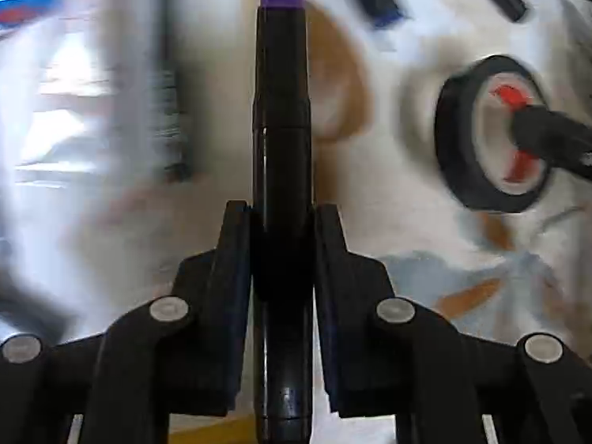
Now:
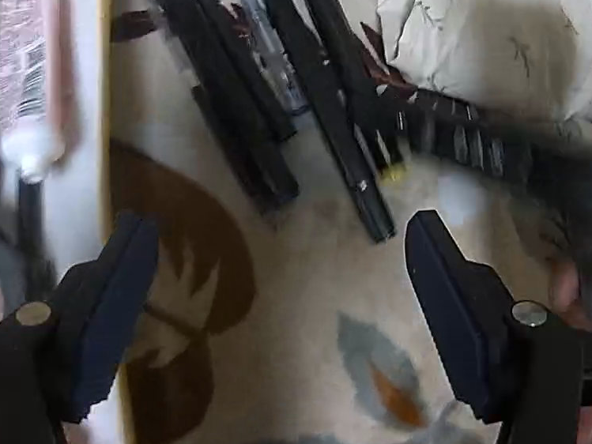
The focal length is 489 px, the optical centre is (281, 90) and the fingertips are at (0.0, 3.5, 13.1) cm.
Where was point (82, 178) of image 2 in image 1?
out of view
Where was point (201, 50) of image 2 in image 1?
out of view
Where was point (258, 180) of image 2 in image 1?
[372, 5]
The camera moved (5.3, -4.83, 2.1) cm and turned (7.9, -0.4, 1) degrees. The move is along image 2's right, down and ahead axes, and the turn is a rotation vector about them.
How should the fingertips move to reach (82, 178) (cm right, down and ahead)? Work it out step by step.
Match in image 1: out of view, so can't triangulate
Depth: about 18.1 cm
Right of the camera: about -7.9 cm
Down from the camera: about 3.5 cm
Offset = (right, down, depth) - fingertips = (-7.9, 3.5, 18.1) - (0.0, 3.5, 13.1) = (-7.9, 0.0, 5.0) cm
Between the fingers? no
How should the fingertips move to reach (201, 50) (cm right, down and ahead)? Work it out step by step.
Match in image 1: out of view, so can't triangulate
Depth: about 21.9 cm
Right of the camera = (x - centre x) * depth / focal length = (201 - 281) * 21.9 / 489 = -3.6 cm
Down from the camera = (y - centre y) * depth / focal length = (50 - 90) * 21.9 / 489 = -1.8 cm
Offset = (right, down, depth) - fingertips = (-3.6, -1.8, 21.9) - (0.0, 3.5, 13.1) = (-3.6, -5.3, 8.8) cm
Between the fingers? no
